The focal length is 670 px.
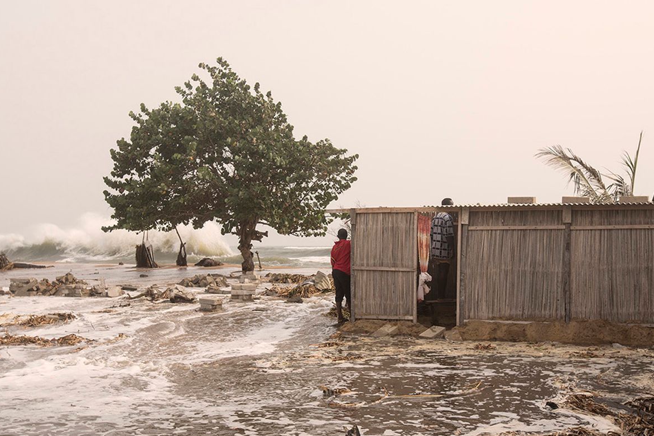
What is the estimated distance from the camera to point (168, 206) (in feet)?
86.1

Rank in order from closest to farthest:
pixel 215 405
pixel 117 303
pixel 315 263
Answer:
pixel 215 405, pixel 117 303, pixel 315 263

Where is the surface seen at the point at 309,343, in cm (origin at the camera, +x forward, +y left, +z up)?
(1168, 30, -221)

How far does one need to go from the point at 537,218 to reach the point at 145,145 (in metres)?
18.5

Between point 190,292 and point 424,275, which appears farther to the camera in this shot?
point 190,292

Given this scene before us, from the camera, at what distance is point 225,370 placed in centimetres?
933

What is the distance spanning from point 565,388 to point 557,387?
0.34 ft

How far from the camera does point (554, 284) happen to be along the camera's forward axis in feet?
38.7

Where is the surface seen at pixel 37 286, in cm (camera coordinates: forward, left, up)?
(2143, 929, -221)

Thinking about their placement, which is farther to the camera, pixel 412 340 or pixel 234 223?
pixel 234 223

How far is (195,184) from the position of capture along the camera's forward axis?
25.6 metres

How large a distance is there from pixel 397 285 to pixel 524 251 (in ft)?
8.11

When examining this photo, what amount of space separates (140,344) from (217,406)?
4.87 meters

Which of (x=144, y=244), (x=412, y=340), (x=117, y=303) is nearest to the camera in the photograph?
(x=412, y=340)

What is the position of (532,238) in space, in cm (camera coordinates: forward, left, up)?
(1195, -371, -37)

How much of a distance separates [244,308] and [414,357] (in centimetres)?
752

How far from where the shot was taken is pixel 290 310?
1625cm

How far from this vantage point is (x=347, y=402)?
7.32 meters

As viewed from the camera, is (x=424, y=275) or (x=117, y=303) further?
(x=117, y=303)

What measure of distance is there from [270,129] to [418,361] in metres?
18.8

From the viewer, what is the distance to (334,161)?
90.3 ft

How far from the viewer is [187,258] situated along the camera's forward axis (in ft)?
167

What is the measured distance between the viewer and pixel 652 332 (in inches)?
438
